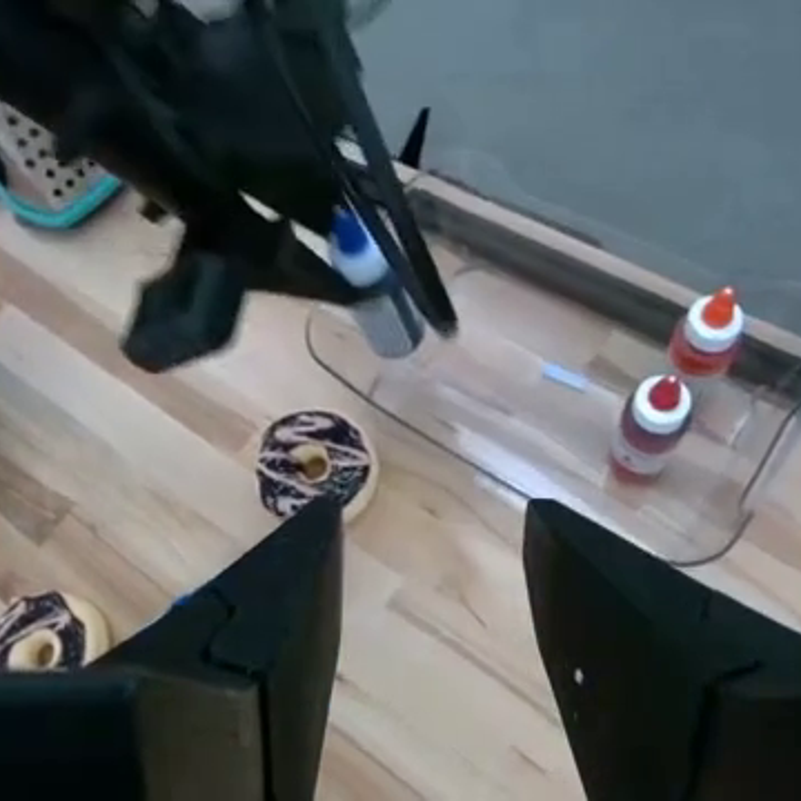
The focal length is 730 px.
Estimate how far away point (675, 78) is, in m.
1.68
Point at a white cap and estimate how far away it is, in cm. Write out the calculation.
Position in the image: (661, 421)
Endpoints: (641, 384), (682, 425)
Span in pixels = √((682 − 641)² + (425 − 384)²) = 58 px
Actual span ≈ 2.9 cm
Distance from the camera = focal length × actual span ÷ span in pixels = 730 × 2.9 ÷ 58 = 36.5 cm
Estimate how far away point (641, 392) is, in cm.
37.4
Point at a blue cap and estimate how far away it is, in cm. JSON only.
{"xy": [350, 232], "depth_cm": 33.8}
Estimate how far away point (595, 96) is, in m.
1.71
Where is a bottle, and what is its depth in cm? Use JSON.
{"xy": [383, 314], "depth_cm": 38.0}
